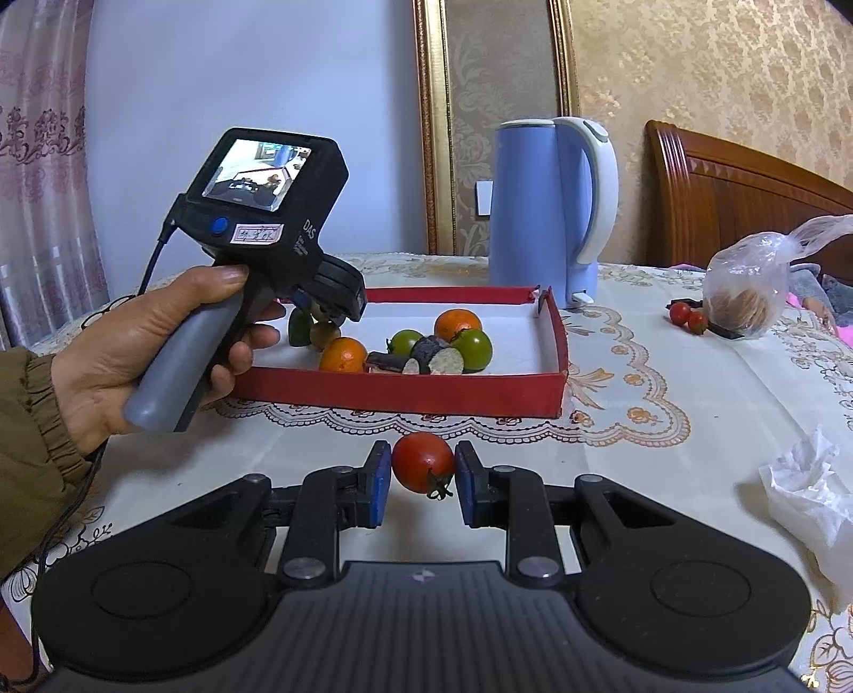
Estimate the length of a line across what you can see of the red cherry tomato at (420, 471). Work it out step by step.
Physical size ≈ 2.1 cm
Edge pixels: (417, 492), (428, 433)
Size in the image = sqrt((428 - 417)^2 + (492 - 433)^2) = 60 px
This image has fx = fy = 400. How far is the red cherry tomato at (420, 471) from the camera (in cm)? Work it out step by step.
Depth = focal length * physical size / size in the image = 400 * 2.1 / 60 = 14.0 cm
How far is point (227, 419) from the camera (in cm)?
28.1
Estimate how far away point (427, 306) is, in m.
0.438
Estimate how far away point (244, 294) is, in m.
0.209
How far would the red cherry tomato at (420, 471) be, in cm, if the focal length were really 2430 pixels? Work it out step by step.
Depth = focal length * physical size / size in the image = 2430 * 2.1 / 60 = 85.0 cm
